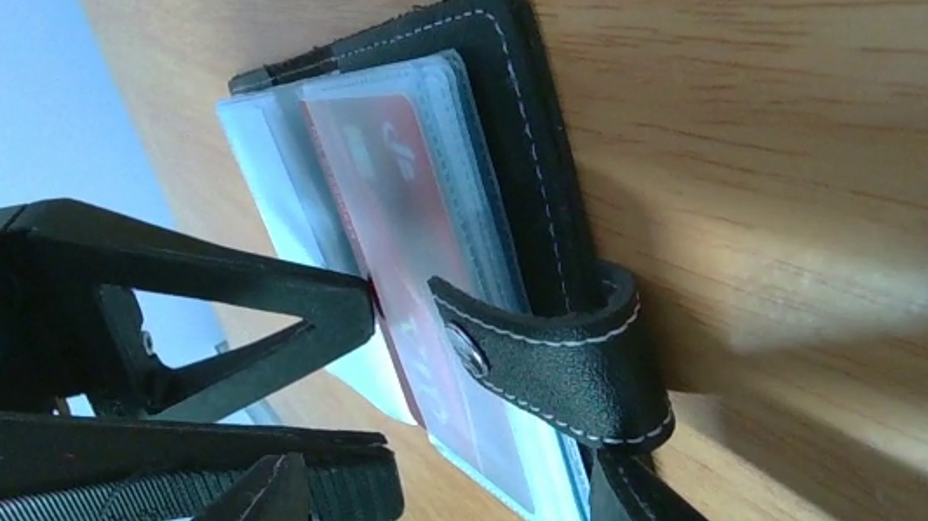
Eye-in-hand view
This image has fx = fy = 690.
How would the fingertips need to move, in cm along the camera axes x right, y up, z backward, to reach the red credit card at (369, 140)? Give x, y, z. -1.4, 5.4, -3.1
